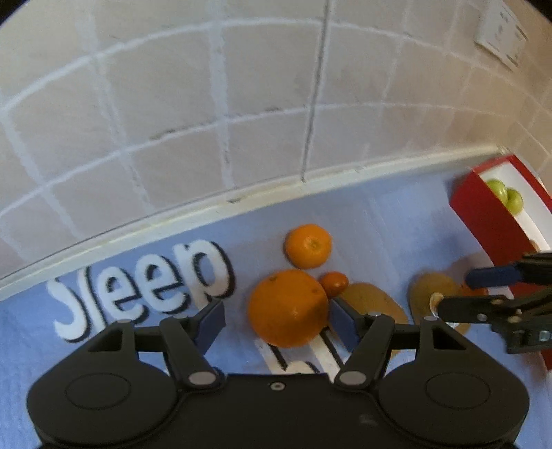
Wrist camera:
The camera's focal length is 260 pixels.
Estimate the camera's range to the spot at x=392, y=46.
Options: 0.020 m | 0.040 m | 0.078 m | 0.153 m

0.153 m

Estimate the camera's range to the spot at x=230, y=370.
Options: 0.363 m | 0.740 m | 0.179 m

0.179 m

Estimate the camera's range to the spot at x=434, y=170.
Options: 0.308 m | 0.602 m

0.308 m

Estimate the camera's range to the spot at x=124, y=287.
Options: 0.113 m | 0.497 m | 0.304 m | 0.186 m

0.186 m

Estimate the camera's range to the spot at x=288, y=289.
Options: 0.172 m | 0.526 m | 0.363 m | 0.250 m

0.172 m

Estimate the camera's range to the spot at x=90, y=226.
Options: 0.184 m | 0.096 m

0.184 m

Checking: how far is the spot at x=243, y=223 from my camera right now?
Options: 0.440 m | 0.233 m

0.233 m

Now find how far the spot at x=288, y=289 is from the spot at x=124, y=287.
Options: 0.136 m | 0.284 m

0.136 m

